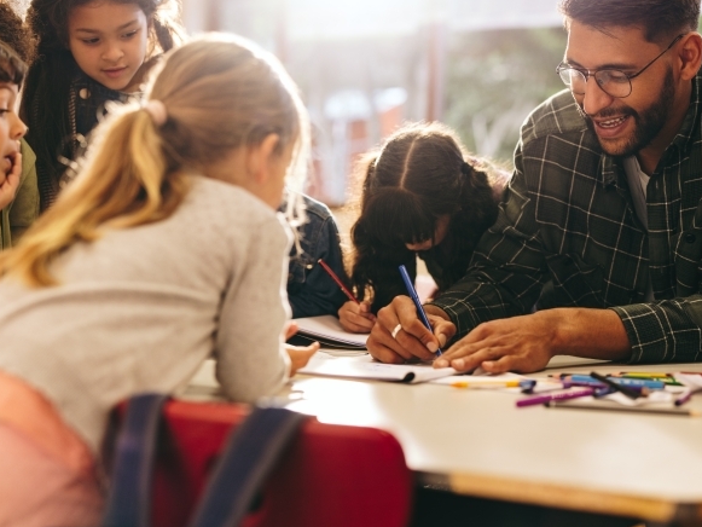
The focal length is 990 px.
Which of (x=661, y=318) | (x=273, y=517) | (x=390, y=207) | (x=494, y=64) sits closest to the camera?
(x=273, y=517)

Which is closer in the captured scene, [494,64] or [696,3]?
[696,3]

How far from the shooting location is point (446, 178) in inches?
86.4

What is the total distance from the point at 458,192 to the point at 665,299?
489mm

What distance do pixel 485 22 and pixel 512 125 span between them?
50cm

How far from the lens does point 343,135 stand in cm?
518

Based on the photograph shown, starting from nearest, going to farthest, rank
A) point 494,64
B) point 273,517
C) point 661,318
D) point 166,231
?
point 273,517, point 166,231, point 661,318, point 494,64

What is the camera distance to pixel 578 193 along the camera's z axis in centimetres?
216

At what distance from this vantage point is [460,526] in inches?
45.7

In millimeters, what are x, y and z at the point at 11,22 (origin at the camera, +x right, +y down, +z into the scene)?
(-633, -450, 1815)

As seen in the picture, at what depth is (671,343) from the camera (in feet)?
5.82

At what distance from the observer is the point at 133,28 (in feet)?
7.16

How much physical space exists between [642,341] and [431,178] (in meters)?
0.63

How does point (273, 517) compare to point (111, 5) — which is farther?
point (111, 5)

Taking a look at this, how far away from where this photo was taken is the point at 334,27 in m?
5.10

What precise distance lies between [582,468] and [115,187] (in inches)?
24.6

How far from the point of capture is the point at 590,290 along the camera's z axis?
2211mm

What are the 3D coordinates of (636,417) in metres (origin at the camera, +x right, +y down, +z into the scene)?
(0.35, 0.19, 1.24)

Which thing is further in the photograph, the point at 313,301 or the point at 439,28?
the point at 439,28

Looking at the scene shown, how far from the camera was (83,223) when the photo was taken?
115 centimetres

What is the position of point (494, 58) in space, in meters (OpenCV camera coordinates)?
(0.68, -0.98, 4.77)

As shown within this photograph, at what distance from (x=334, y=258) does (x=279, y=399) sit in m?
1.06

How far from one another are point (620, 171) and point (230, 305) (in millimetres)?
1177
